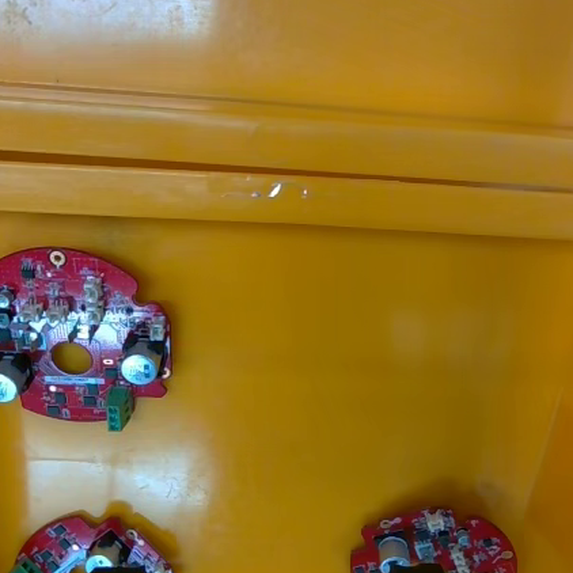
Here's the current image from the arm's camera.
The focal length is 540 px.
real length of the green connector block located at column 118, row 402 (cm)?
2.0
Any idea how wide the green connector block located at column 118, row 402 is (cm)?
1.2
what depth is the round red circuit board located at column 48, row 562 at
In cm, please.
29.1
Depth of the green connector block located at column 118, row 402 from the viewer (cm)?
24.4
